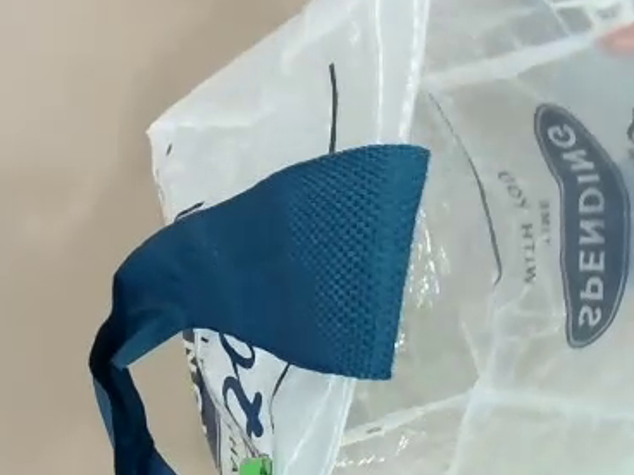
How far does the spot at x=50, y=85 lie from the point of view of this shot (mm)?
369

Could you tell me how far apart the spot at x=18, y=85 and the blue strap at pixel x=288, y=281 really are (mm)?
333

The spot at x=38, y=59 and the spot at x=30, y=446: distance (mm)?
255

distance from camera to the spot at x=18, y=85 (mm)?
363

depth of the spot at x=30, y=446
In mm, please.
365

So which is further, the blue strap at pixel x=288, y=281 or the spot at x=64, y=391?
spot at x=64, y=391

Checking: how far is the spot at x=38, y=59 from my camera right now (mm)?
366

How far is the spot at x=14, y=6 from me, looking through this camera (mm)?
360

